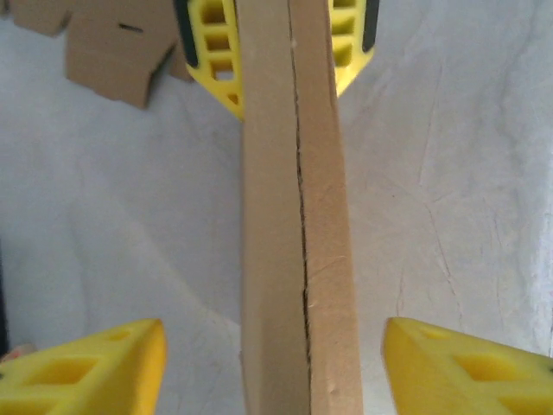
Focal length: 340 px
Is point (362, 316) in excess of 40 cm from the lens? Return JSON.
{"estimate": false}
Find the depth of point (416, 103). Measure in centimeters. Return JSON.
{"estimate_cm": 26.9}
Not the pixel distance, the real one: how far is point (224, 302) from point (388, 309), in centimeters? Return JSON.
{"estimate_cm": 13.2}
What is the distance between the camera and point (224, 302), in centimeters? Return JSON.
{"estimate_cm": 28.8}
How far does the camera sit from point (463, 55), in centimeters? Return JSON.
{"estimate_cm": 26.4}
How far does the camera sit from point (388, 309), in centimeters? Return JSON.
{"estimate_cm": 24.6}
